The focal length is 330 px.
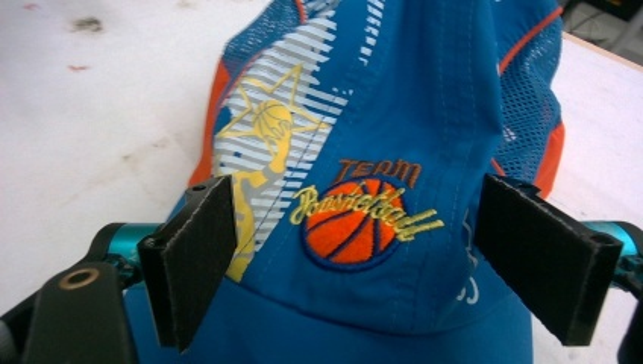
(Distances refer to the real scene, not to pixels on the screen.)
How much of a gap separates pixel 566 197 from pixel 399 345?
0.151 metres

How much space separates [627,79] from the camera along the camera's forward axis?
0.268 meters

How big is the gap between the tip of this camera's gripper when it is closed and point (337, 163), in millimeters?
13

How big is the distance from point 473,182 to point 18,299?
0.525ft

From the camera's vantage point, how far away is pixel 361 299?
8.7cm

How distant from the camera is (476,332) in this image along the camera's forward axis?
8.1 centimetres

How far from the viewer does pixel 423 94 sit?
0.114 meters

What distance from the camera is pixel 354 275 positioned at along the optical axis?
3.46 inches

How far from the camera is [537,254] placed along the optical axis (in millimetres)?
73

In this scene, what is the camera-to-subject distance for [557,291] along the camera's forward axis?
69mm

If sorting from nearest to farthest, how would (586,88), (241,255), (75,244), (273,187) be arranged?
(241,255), (273,187), (75,244), (586,88)

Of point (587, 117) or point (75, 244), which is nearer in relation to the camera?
point (75, 244)

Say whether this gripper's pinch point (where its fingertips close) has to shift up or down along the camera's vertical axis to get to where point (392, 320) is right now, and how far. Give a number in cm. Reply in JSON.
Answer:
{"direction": "down", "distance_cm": 3.0}

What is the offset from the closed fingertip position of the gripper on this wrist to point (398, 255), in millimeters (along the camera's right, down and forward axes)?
(11, 13, -25)

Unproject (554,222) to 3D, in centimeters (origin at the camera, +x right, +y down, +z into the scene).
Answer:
(4.9, 0.9, 6.9)

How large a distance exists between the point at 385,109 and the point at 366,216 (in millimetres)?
44

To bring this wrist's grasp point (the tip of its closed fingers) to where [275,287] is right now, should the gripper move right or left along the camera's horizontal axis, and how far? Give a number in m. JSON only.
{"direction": "left", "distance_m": 0.022}

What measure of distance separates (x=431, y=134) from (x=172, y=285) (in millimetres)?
86

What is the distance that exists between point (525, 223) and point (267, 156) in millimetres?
77

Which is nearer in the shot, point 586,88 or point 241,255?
point 241,255

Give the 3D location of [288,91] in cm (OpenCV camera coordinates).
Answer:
(-1.2, -3.2, 11.6)

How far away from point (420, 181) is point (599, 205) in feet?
0.488

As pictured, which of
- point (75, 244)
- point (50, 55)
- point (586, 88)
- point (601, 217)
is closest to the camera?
point (75, 244)

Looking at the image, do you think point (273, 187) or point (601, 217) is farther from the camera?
point (601, 217)

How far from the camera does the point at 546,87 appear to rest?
0.424ft

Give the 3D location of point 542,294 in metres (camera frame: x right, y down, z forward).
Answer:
(0.049, 0.025, 0.073)

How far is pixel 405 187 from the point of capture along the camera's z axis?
0.097 metres
